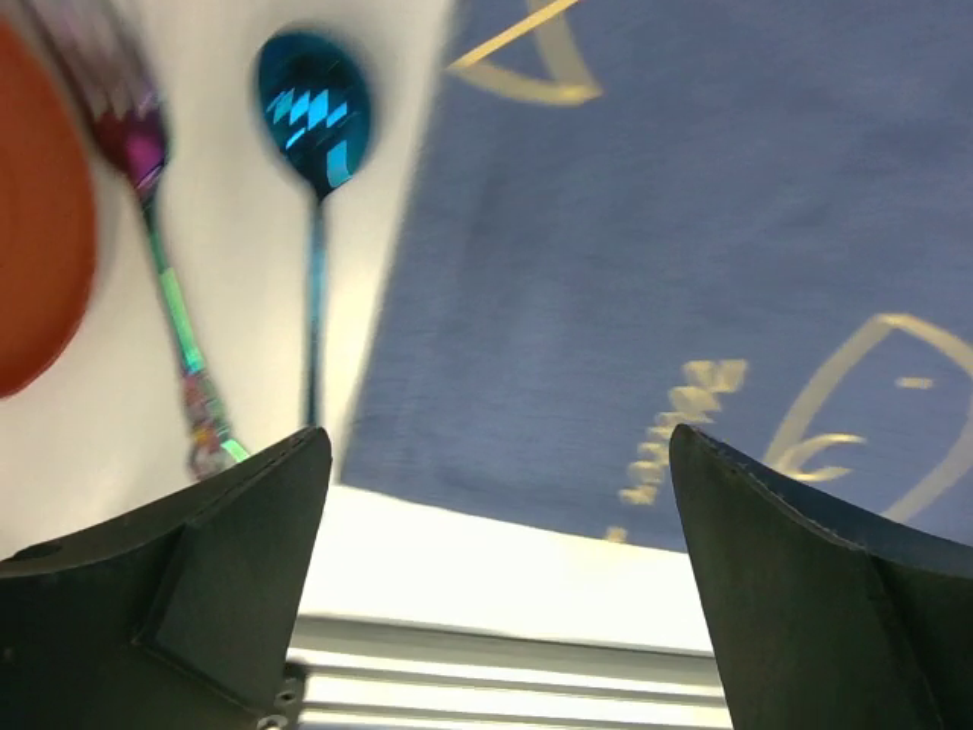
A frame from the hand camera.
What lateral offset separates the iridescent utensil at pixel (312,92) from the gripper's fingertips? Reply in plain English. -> The horizontal offset in the image from the tool tip to the iridescent utensil at pixel (312,92) is 61 millimeters to the left.
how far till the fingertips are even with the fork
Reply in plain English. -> The approach depth from the fingertips to the fork is about 111 millimeters.
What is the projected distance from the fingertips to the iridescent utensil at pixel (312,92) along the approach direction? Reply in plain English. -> For the fingertips to be even with the iridescent utensil at pixel (312,92), the arm must advance 110 millimeters.
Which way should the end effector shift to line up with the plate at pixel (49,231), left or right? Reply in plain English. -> The plate is positioned to the gripper's left.
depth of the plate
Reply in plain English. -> From where the picture was taken, the plate is about 201 millimeters away.
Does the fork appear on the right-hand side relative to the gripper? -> no
